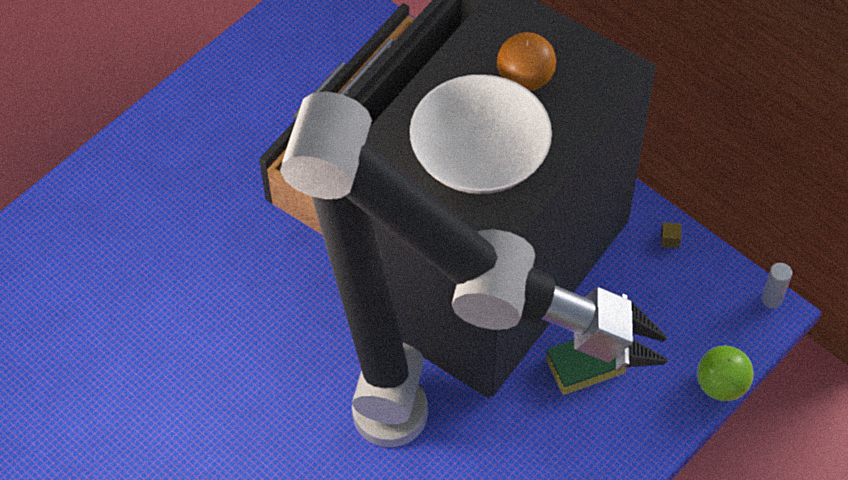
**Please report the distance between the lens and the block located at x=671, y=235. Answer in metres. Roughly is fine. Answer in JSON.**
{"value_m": 2.7}

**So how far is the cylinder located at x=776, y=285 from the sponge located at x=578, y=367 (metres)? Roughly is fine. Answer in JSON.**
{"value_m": 0.3}

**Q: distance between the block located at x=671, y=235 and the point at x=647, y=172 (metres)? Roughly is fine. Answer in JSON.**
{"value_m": 0.8}

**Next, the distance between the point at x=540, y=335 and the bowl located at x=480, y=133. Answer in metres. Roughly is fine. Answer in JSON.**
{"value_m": 0.4}

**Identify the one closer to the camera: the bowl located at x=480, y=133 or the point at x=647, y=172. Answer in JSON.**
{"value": "bowl located at x=480, y=133"}

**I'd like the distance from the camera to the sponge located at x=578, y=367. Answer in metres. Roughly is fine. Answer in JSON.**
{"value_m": 2.6}

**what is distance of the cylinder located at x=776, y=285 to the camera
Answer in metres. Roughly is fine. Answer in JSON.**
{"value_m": 2.6}

